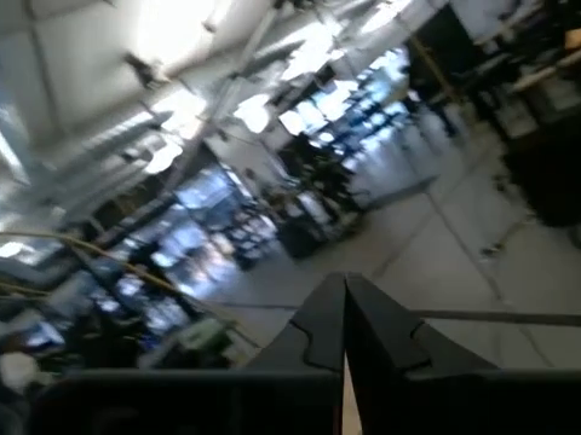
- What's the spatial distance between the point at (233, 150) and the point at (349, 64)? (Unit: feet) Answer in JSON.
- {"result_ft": 5.4}
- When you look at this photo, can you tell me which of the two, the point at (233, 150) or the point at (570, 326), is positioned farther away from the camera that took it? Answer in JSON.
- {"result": "point at (233, 150)"}
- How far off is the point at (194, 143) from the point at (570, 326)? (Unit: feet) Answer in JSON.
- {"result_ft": 13.7}
